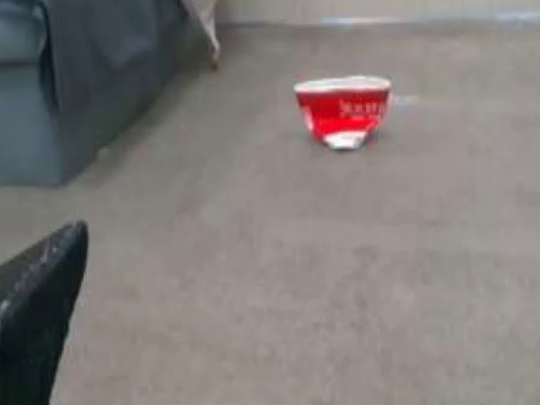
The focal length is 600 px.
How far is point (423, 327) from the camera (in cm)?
64.9
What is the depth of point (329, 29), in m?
1.472
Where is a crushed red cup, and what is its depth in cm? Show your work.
Pixel: (343, 109)
Opposite edges: (303, 113), (385, 113)
Size in pixels = 385 − 303 = 82 px
Real size ≈ 13.5 cm
Distance = focal length × real size ÷ size in pixels = 600 × 13.5 ÷ 82 = 98.8 cm
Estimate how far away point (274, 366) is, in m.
0.622
